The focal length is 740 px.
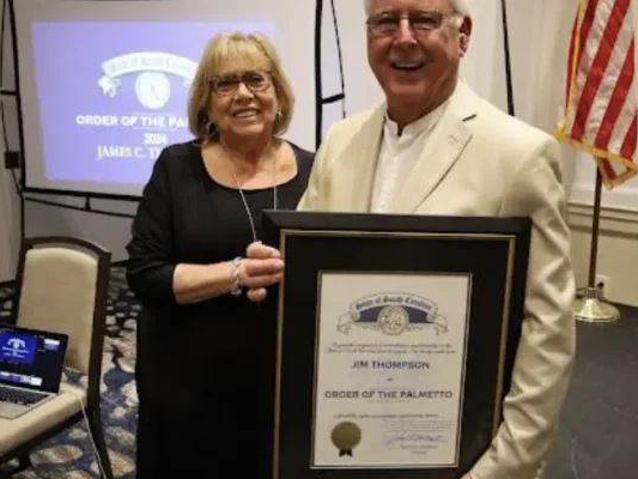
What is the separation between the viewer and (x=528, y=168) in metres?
0.93

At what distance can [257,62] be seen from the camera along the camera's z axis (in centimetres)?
161

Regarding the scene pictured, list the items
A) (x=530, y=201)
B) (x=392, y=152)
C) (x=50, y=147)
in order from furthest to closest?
(x=50, y=147)
(x=392, y=152)
(x=530, y=201)

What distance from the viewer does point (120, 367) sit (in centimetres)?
362

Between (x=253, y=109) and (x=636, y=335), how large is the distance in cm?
276

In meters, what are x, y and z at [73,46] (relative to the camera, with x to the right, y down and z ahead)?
(-1.43, -1.12, 4.28)

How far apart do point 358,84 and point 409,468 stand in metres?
2.57

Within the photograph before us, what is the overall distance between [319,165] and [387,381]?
403 millimetres

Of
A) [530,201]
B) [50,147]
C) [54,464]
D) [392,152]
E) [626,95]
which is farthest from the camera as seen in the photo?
[50,147]

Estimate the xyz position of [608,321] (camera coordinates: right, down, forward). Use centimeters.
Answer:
(150, 42, 385)

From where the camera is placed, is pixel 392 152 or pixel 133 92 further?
pixel 133 92

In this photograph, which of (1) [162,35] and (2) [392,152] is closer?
(2) [392,152]

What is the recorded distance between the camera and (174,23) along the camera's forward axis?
393cm

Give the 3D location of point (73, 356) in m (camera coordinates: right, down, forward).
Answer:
(-0.85, 0.40, 2.55)

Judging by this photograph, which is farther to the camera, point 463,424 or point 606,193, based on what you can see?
point 606,193

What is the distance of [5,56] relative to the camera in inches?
186

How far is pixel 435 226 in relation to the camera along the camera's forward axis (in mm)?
946

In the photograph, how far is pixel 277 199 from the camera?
164 centimetres

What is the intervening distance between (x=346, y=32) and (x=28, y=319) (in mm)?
1810

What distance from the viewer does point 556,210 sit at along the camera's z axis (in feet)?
3.07

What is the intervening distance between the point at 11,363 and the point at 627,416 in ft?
7.22

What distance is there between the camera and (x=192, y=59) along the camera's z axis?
12.9 feet

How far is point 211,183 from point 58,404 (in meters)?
1.22
